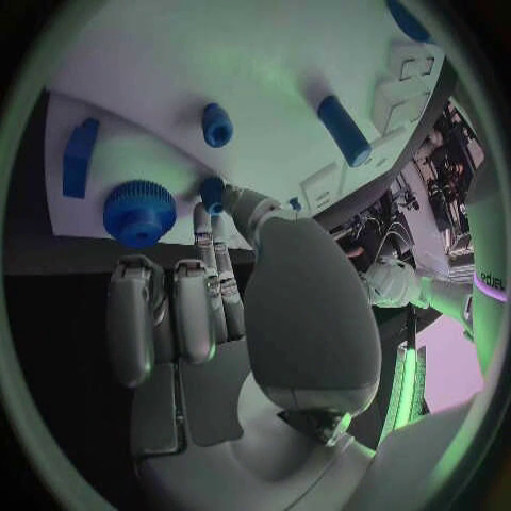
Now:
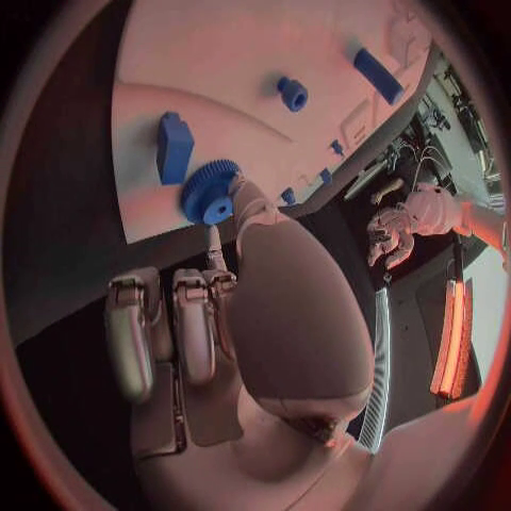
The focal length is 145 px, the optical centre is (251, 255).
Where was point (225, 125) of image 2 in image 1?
[145, 146]
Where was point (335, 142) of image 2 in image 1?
[295, 199]
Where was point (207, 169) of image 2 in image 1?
[129, 187]
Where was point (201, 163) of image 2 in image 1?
[123, 179]
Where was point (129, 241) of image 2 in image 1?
[55, 232]
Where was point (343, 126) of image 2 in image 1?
[304, 185]
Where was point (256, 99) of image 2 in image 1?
[177, 124]
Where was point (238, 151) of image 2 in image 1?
[165, 179]
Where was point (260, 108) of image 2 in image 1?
[184, 135]
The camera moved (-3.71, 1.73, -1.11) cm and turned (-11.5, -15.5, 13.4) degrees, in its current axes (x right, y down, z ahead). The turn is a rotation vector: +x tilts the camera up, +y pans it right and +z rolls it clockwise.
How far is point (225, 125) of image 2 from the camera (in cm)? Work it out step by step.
Match in image 1: (145, 146)
Lens distortion: too large to triangulate
Estimated depth ≈ 7.6 cm
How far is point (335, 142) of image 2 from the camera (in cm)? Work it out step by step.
Match in image 1: (295, 199)
Lens distortion: too large to triangulate
Estimated depth ≈ 16.9 cm
